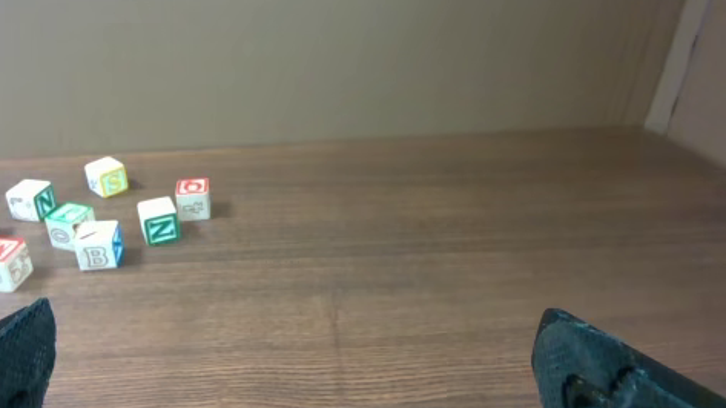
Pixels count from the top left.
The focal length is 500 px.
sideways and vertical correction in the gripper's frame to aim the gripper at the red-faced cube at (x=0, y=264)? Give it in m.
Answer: 0.228 left / 0.167 down
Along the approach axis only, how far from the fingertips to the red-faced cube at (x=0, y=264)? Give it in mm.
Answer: 236
